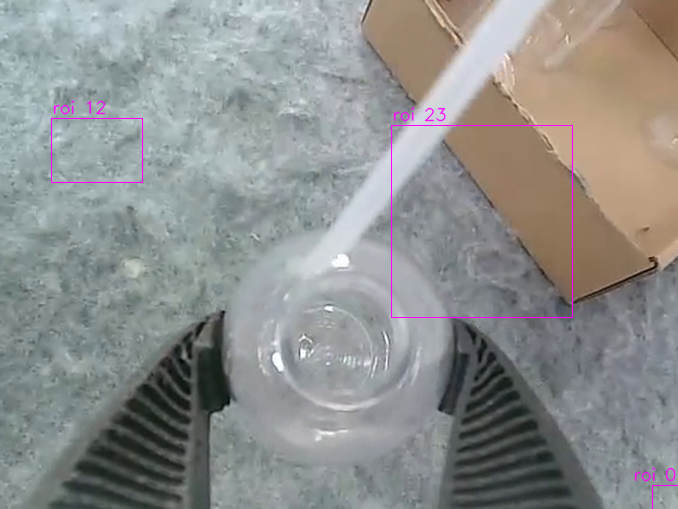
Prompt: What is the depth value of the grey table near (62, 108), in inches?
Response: 9.3 inches

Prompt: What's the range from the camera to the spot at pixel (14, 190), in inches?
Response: 8.6 inches

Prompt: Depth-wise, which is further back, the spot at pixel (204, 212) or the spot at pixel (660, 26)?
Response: the spot at pixel (660, 26)

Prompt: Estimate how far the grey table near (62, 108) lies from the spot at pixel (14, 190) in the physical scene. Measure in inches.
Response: 1.5 inches

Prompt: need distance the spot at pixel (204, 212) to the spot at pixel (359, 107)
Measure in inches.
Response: 3.2 inches

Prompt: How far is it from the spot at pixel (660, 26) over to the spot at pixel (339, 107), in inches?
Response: 8.1 inches

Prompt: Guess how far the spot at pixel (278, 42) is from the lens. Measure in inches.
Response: 10.4 inches

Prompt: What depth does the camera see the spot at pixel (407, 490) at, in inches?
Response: 8.5 inches

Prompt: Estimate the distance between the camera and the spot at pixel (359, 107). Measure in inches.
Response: 10.4 inches

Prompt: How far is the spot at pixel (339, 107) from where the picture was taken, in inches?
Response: 10.3 inches

